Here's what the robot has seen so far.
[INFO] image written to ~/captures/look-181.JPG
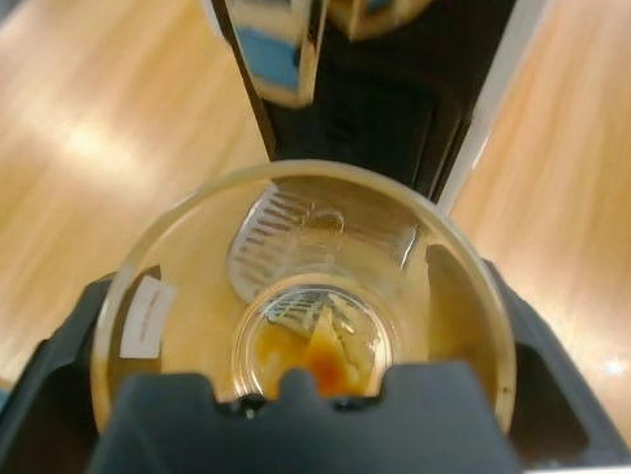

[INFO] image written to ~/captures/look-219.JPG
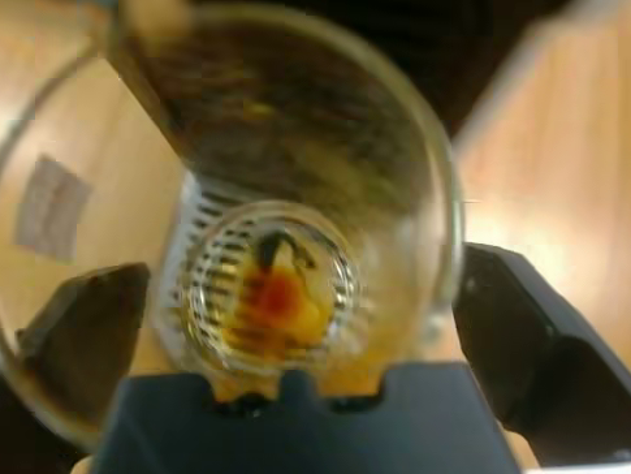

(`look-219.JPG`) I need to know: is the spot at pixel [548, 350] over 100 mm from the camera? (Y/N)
N
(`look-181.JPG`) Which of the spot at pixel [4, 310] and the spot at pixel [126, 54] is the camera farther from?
the spot at pixel [126, 54]
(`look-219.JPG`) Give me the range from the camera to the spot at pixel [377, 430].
around 46 mm
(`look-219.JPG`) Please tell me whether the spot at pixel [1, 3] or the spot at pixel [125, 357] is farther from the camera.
the spot at pixel [1, 3]
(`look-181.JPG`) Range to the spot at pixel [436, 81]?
around 126 mm
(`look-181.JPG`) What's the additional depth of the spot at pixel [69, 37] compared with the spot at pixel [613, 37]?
around 51 mm
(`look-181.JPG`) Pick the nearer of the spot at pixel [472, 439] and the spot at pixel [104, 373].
the spot at pixel [472, 439]
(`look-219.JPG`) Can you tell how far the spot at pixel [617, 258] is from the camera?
around 165 mm
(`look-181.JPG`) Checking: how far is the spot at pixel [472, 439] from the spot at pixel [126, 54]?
around 363 mm
